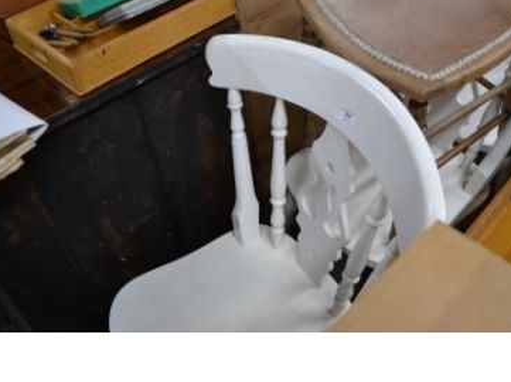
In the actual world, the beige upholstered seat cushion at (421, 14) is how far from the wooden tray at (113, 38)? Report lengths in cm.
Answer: 54.3 cm
